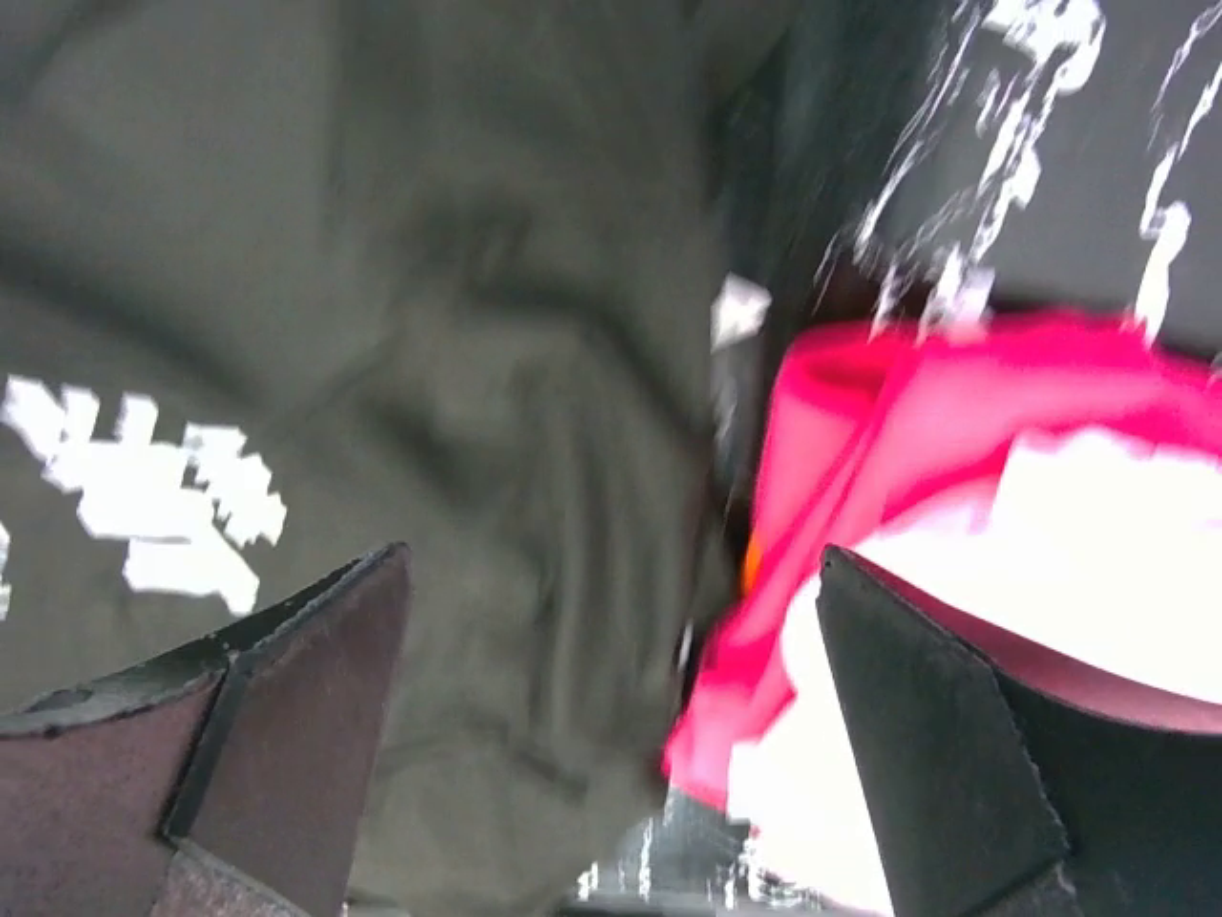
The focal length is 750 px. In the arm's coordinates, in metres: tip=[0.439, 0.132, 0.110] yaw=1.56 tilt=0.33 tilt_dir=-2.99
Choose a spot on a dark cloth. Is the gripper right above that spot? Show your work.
Dark cloth: at (392, 239)
Where the gripper would land: (630, 362)
Offset right in the image ≈ -0.069 m
Offset up in the image ≈ 0.039 m
Image right, in the arm's axes = (cos(yaw), sin(yaw)) = (cos(1.56), sin(1.56)) = (0.011, 1.000)
Image up, in the arm's axes = (-sin(yaw), cos(yaw)) = (-1.000, 0.011)
Move = offset right × image right + offset up × image up = -0.069 × (0.011, 1.000) + 0.039 × (-1.000, 0.011) = (-0.040, -0.069) m
Goal = tip + move = (0.439, 0.132) + (-0.040, -0.069) = (0.399, 0.063) m
Distance to move = √((-0.040)² + (-0.069)²) = 0.080 m
Lined up (within 0.02 m)? 0.080 ≥ 0.02, so no
